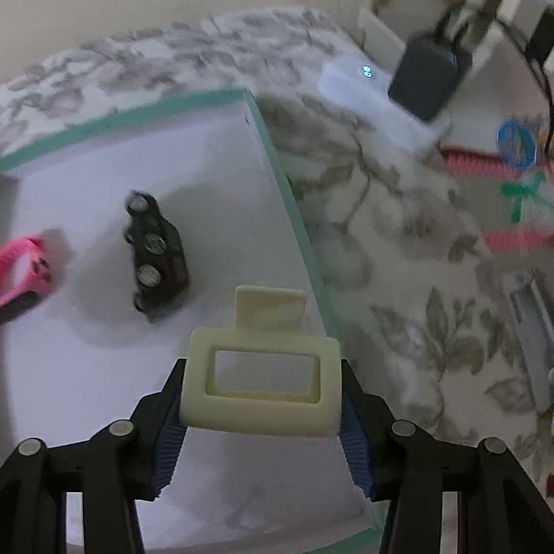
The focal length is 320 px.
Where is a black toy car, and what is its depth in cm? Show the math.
Position in the image: (156, 253)
Edge pixels: (132, 255), (183, 248)
Span in pixels = sqrt((183 - 132)**2 + (255 - 248)**2) = 51 px
True span ~ 2.7 cm
Depth = focal length * true span / span in pixels = 320 * 2.7 / 51 = 16.9 cm
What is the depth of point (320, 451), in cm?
15.3
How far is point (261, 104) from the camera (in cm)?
24.0
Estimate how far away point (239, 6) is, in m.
0.315
